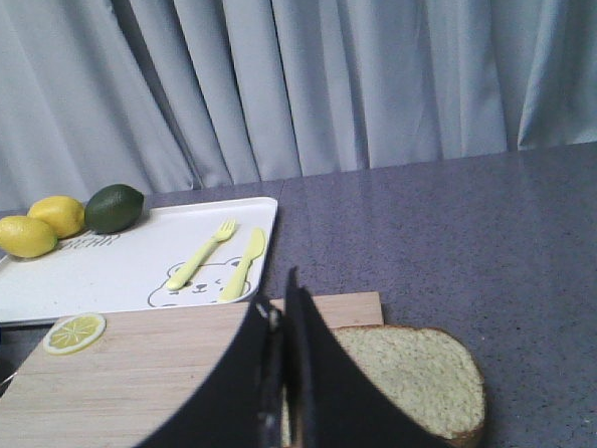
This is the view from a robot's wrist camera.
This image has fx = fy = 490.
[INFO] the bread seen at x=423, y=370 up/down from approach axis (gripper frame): Down 164 mm.
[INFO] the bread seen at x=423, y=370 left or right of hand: Right.
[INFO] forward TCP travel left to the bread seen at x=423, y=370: 184 mm.
